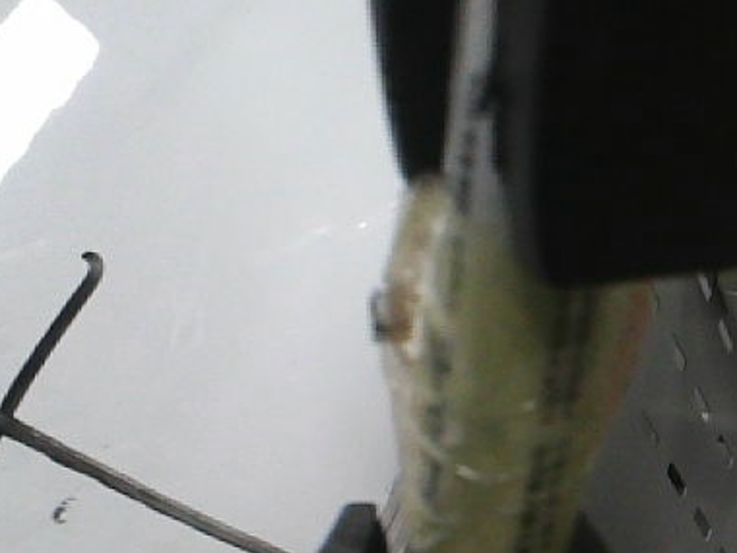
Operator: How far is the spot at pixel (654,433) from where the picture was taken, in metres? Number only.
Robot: 0.401
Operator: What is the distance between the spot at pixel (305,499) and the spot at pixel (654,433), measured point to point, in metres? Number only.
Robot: 0.243
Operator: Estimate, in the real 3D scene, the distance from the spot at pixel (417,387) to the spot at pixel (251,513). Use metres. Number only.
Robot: 0.122
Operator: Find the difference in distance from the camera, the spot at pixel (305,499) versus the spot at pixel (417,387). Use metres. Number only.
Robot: 0.115
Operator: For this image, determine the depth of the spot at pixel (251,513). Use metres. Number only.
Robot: 0.198
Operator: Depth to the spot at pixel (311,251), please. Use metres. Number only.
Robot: 0.223
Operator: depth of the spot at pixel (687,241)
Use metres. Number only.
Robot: 0.072
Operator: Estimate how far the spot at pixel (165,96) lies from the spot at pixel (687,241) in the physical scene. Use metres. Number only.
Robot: 0.179
